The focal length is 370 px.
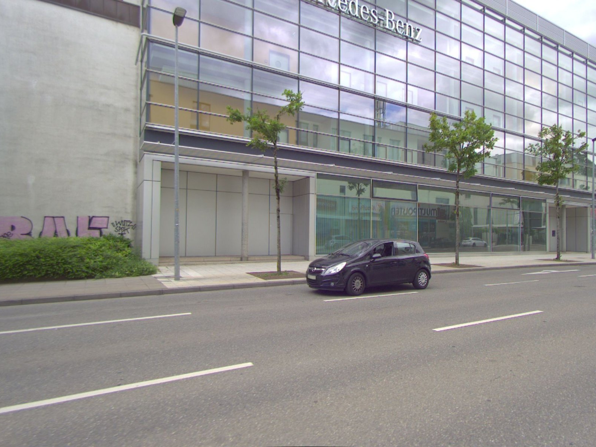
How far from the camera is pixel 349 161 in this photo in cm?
1974

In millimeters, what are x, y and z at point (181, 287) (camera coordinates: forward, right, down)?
(10276, -3214, 1698)

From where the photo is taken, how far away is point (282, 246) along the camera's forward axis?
780 inches

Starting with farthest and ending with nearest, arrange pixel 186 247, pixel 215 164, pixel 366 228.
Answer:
pixel 366 228, pixel 186 247, pixel 215 164

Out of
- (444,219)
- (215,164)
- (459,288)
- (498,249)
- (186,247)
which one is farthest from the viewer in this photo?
(444,219)

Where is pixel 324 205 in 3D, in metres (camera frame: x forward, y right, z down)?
(48.08, 3.47, -2.24)

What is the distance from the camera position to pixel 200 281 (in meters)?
11.2

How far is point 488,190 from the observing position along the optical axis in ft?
83.8

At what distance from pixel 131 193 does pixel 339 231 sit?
34.7m

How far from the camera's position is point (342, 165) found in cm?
1947

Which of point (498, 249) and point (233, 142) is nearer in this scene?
point (233, 142)

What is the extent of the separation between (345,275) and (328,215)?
39382mm

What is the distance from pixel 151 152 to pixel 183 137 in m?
1.45

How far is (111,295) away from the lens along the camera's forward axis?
9.43m

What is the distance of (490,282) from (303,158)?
33.6 ft

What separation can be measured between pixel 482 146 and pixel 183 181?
1433 cm

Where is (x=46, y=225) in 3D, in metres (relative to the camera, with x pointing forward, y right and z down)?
(15.90, -10.64, 0.10)

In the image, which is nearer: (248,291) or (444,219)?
(248,291)

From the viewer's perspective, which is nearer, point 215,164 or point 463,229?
point 215,164

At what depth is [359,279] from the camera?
952 centimetres

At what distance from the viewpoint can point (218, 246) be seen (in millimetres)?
18139

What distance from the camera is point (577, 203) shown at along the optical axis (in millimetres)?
32409

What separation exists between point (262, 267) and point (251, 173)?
219 inches
